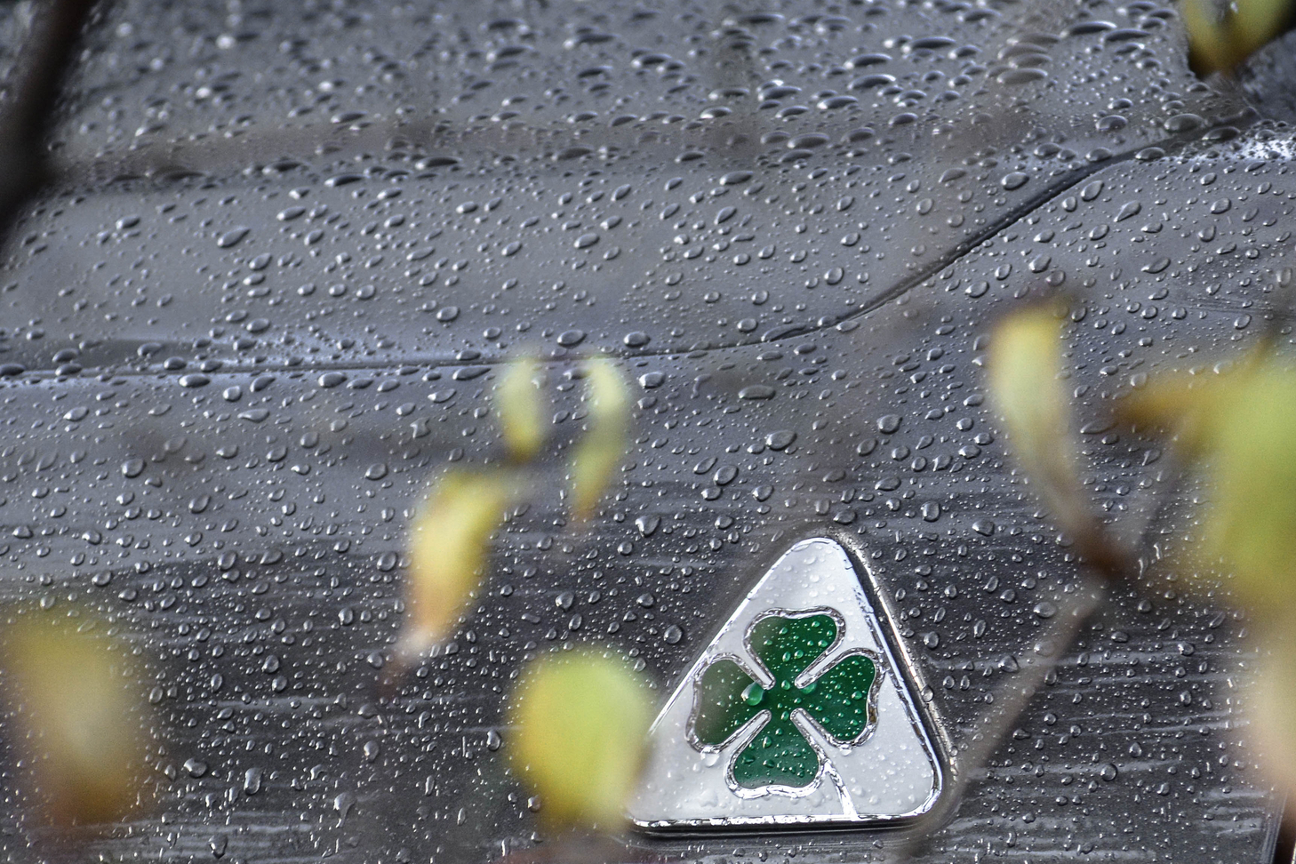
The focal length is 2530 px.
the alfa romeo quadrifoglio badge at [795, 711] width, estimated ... 86 mm
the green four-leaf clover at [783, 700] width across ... 53 mm
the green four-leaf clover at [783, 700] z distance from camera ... 731 mm
